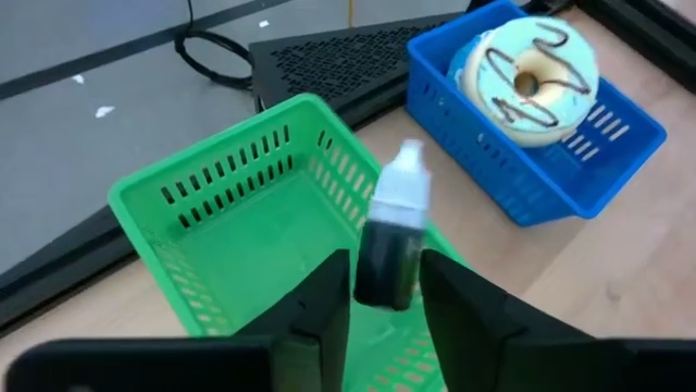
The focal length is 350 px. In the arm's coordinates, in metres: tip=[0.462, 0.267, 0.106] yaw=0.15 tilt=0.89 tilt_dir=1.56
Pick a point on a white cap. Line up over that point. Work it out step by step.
White cap: pixel (400, 190)
Going straight down, the gripper lands at: (383, 261)
Offset right in the picture ≈ 0.001 m
Offset up in the picture ≈ 0.015 m
Picture right, in the arm's axes = (cos(yaw), sin(yaw)) = (cos(0.15), sin(0.15)) = (0.989, 0.149)
Picture up, in the arm's axes = (-sin(yaw), cos(yaw)) = (-0.149, 0.989)
Move = offset right * picture right + offset up * picture up = 0.001 * (0.989, 0.149) + 0.015 * (-0.149, 0.989) = (-0.001, 0.015) m
Target = tip + move = (0.462, 0.267) + (-0.001, 0.015) = (0.461, 0.282) m
Length of the move = sqrt((-0.001)^2 + 0.015^2) = 0.015 m
Lined up to begin with (within 0.02 m)? 0.015 < 0.02, so yes
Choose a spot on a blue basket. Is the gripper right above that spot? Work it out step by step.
Blue basket: pixel (544, 173)
Going straight down, the gripper lands at: (383, 261)
Offset right in the picture ≈ 0.108 m
Offset up in the picture ≈ 0.073 m
Picture right, in the arm's axes = (cos(yaw), sin(yaw)) = (cos(0.15), sin(0.15)) = (0.989, 0.149)
Picture up, in the arm's axes = (-sin(yaw), cos(yaw)) = (-0.149, 0.989)
Move = offset right * picture right + offset up * picture up = 0.108 * (0.989, 0.149) + 0.073 * (-0.149, 0.989) = (0.096, 0.088) m
Target = tip + move = (0.462, 0.267) + (0.096, 0.088) = (0.558, 0.355) m
Length of the move = sqrt(0.096^2 + 0.088^2) = 0.130 m
Lined up (within 0.02 m)? 0.130 >= 0.02, so no
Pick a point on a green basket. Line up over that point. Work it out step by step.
Green basket: pixel (235, 235)
Going straight down, the gripper lands at: (383, 261)
Offset right in the picture ≈ -0.059 m
Offset up in the picture ≈ 0.045 m
Picture right, in the arm's axes = (cos(yaw), sin(yaw)) = (cos(0.15), sin(0.15)) = (0.989, 0.149)
Picture up, in the arm's axes = (-sin(yaw), cos(yaw)) = (-0.149, 0.989)
Move = offset right * picture right + offset up * picture up = -0.059 * (0.989, 0.149) + 0.045 * (-0.149, 0.989) = (-0.065, 0.036) m
Target = tip + move = (0.462, 0.267) + (-0.065, 0.036) = (0.397, 0.303) m
Length of the move = sqrt((-0.065)^2 + 0.036^2) = 0.074 m
Lined up to begin with (within 0.02 m)? 0.074 >= 0.02, so no
